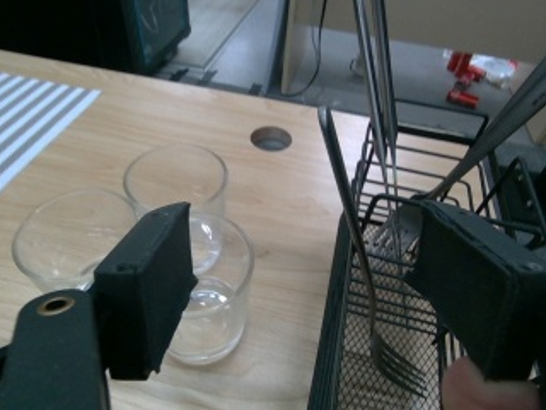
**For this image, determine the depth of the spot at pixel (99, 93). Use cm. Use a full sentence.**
Seen from the camera, the spot at pixel (99, 93) lies at a depth of 48.7 centimetres.

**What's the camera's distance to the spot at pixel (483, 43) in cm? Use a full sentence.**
From the lens, the spot at pixel (483, 43) is about 142.2 centimetres away.

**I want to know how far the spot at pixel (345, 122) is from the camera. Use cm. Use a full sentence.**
The depth of the spot at pixel (345, 122) is 47.8 centimetres.

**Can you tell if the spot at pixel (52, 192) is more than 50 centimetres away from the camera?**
no

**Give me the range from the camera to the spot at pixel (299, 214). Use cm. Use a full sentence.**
From the lens, the spot at pixel (299, 214) is about 36.3 centimetres away.

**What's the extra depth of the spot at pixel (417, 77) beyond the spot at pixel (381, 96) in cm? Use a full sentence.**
The additional distance from the camera to the spot at pixel (417, 77), beyond the spot at pixel (381, 96), is 175.7 centimetres.

